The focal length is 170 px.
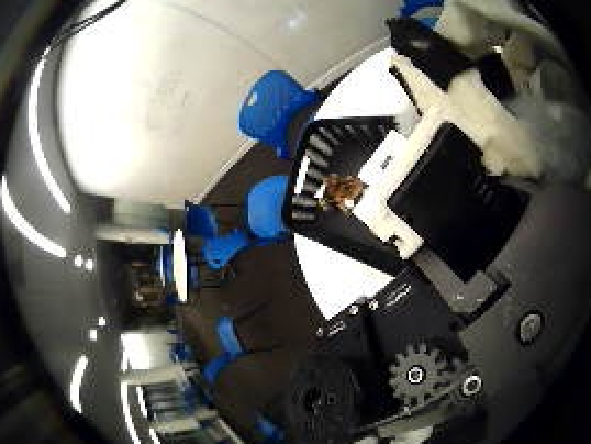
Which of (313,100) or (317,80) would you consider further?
(317,80)

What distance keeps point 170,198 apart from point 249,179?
2296 millimetres

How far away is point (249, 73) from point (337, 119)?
1591 mm

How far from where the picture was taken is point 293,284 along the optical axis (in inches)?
62.83

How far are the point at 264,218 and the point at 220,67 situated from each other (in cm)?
149.0

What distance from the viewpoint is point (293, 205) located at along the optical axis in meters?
0.454

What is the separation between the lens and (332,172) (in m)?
0.477

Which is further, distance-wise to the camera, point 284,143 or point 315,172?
point 284,143

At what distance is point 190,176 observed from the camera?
103.37 inches

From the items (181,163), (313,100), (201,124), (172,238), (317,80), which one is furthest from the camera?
(172,238)

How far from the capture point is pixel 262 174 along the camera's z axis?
203.3 centimetres

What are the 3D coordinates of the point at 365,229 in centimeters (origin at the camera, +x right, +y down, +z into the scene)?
(18.0, 2.2, 40.2)

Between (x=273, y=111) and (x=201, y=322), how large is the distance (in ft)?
14.882

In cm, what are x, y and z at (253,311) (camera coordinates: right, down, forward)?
(-46.6, 98.9, 169.9)

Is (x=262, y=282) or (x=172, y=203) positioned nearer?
(x=262, y=282)

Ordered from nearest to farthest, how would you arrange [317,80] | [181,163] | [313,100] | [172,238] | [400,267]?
[400,267] < [313,100] < [317,80] < [181,163] < [172,238]

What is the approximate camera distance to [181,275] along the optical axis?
1725 mm

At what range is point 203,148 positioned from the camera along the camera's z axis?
2.072m

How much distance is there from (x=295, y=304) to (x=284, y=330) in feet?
1.276

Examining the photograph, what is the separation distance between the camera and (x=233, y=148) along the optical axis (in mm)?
2239

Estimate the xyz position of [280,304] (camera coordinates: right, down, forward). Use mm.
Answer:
(-171, 888, 1687)

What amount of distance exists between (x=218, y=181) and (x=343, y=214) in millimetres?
3134

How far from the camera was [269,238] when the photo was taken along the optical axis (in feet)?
3.031
